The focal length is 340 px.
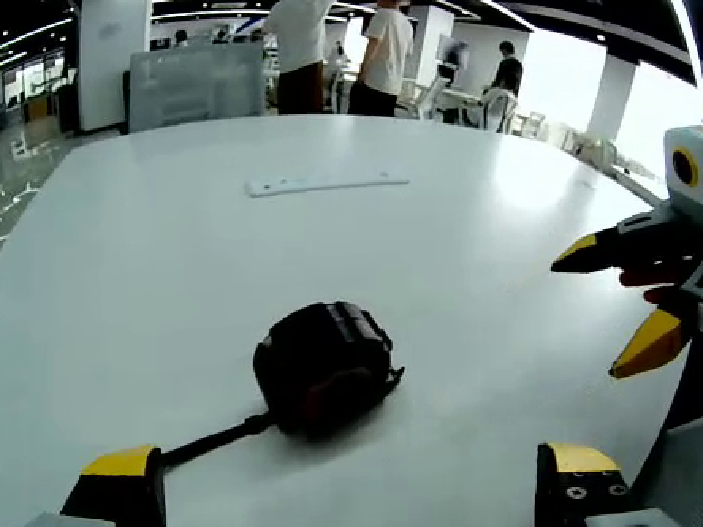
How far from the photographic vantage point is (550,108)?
4.46 m

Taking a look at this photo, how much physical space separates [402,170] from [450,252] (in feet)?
0.99

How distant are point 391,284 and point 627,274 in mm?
233

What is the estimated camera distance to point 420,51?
512.6 centimetres

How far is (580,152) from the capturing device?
375.4cm

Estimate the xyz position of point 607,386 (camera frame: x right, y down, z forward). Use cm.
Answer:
(26.7, 12.5, 26.0)

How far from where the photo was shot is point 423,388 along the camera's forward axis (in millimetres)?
249

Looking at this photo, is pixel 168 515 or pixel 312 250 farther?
pixel 312 250

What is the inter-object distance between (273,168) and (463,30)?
713.5 centimetres

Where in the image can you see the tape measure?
(323,366)

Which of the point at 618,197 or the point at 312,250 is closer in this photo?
the point at 312,250

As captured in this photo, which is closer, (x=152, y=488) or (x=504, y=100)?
(x=152, y=488)

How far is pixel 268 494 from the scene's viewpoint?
6.58 inches

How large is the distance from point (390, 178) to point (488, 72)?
6086 millimetres

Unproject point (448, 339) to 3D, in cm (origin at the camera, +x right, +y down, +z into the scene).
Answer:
(9.0, 7.0, 29.7)

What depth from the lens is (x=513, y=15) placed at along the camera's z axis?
4.25 metres

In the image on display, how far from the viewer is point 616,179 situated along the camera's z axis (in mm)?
2320

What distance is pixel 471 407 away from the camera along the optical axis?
0.779 ft
